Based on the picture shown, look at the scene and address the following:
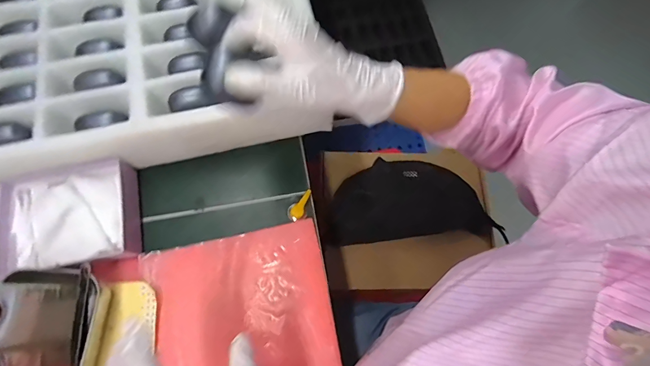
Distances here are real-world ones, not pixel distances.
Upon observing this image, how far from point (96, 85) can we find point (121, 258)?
0.21 metres

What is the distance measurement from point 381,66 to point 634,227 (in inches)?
8.37

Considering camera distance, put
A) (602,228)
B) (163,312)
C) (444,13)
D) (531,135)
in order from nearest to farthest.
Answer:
(602,228), (531,135), (163,312), (444,13)

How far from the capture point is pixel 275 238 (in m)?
0.41

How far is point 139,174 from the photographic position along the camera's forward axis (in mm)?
440

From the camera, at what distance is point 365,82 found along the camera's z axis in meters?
0.29

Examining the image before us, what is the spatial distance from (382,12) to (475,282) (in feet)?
3.72

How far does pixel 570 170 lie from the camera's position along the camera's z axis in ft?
0.84

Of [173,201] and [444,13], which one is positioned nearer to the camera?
[173,201]

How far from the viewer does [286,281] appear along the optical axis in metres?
0.39

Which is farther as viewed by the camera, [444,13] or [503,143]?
[444,13]

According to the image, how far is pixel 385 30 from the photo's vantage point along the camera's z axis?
1173mm

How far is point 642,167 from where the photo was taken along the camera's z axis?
0.649 feet

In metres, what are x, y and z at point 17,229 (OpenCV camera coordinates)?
(-0.354, 0.053, 0.387)

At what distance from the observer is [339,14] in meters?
1.12

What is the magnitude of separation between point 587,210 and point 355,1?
1.11 meters

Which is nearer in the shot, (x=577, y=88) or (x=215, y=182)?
(x=577, y=88)

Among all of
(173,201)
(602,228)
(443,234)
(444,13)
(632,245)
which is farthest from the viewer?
(444,13)

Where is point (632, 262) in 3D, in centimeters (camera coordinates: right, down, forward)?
(15.2, 3.9, 16.6)

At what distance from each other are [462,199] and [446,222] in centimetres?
5.1

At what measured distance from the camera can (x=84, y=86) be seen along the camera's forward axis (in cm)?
40.9

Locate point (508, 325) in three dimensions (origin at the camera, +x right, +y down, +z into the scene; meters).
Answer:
(0.114, 0.089, 0.210)

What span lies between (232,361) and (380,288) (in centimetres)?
38.7
